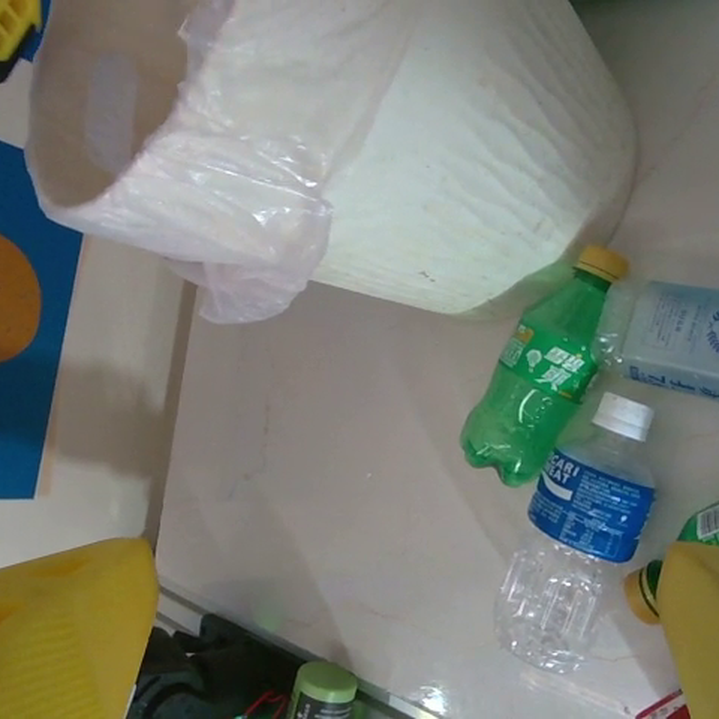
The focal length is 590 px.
From the blue-label bottle at pixel 583,517, the jaws are off to the left as seen in the photo.
From the green bottle at pixel 538,366, the jaws are off to the left as seen in the photo.
Along the image's vertical axis, the blue-label bottle at pixel 583,517 is displaced from the green bottle at pixel 538,366 in this direction: down.
